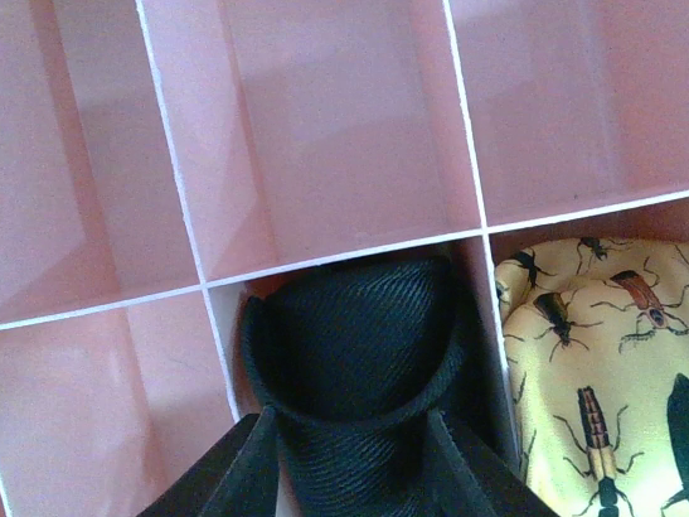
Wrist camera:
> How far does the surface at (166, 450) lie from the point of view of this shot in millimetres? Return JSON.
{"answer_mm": 183}
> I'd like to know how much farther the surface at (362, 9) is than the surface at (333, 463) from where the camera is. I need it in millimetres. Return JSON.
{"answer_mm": 68}
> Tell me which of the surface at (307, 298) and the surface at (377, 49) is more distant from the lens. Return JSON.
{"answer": "surface at (377, 49)"}
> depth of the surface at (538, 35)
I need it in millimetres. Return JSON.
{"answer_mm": 156}
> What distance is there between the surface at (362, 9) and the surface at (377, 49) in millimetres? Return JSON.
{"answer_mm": 14}
